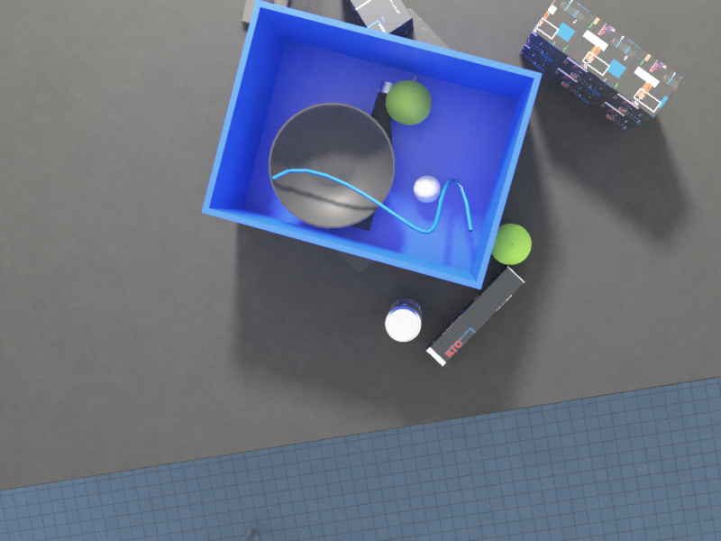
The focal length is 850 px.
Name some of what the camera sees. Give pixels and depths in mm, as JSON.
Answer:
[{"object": "ball", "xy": [426, 188], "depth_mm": 1335}, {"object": "bowl", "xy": [334, 154], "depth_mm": 1312}, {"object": "can", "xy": [404, 320], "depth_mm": 1261}]

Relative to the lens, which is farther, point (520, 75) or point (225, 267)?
point (225, 267)

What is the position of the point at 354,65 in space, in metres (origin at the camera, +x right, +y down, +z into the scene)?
(-0.009, -0.330, 1.374)

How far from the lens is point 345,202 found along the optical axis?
132.2 cm

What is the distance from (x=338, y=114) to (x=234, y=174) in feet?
0.589

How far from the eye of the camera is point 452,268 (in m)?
1.359

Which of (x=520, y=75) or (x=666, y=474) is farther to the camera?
(x=666, y=474)

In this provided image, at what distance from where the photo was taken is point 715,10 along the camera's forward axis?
1327mm

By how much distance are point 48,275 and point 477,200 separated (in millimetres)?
727

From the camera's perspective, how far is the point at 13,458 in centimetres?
146.5

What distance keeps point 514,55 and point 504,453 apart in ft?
3.413

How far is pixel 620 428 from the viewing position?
201.5 cm

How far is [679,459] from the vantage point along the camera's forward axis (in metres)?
2.008

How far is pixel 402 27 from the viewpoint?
1.290m

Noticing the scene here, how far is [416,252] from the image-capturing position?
1384mm

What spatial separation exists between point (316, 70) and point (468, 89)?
24.5 centimetres

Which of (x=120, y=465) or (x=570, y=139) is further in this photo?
(x=120, y=465)

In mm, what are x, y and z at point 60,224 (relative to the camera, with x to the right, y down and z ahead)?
(-502, -78, 1433)
